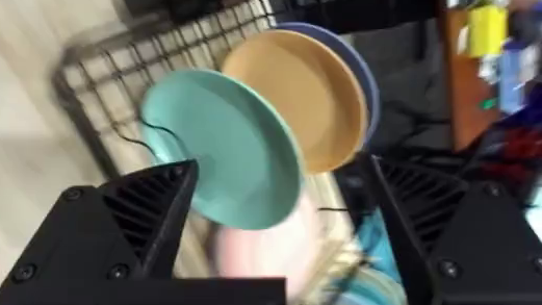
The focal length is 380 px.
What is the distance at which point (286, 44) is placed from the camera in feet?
1.317

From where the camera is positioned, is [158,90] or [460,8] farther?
[460,8]

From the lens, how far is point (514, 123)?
15.494ft

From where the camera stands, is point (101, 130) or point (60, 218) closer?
point (60, 218)

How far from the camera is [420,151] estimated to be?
9.750 ft

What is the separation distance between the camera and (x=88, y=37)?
0.358 m

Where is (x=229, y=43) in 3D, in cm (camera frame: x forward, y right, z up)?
(47.2, -5.2, 13.7)

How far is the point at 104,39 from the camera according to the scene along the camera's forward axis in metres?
0.368

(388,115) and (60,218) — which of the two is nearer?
(60,218)

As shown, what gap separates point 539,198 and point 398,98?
3.680ft

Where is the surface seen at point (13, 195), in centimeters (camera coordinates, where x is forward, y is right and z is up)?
(32.9, -21.8, -3.6)

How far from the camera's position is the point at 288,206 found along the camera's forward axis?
33.2 centimetres

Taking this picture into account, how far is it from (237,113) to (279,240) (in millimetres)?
211

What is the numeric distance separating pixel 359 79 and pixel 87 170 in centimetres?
28.5

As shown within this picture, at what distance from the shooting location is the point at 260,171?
350 mm

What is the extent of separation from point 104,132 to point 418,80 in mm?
3095

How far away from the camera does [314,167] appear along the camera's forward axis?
1.510 ft
